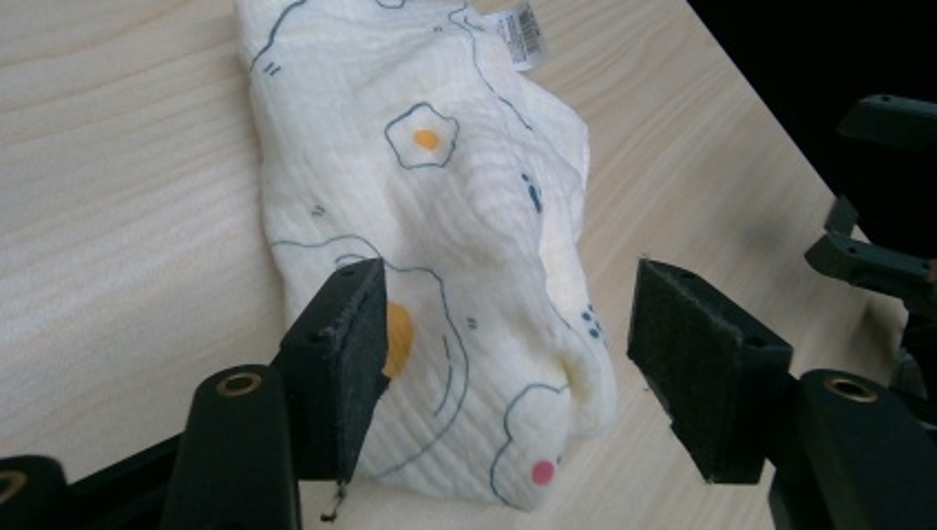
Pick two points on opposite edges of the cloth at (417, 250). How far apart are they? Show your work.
Physical size ≈ 11.0 cm
Edges: (279, 267), (578, 232)
Apparent size = √((578 - 279)² + (267 - 232)²) = 301 px
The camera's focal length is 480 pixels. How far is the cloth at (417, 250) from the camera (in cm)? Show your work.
Depth = focal length · physical size / apparent size = 480 · 11.0 / 301 = 17.5 cm
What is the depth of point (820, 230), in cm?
33.2
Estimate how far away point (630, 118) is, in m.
0.277
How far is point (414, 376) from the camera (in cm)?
14.2
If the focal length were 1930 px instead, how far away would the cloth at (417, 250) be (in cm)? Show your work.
Depth = focal length · physical size / apparent size = 1930 · 11.0 / 301 = 70.5 cm
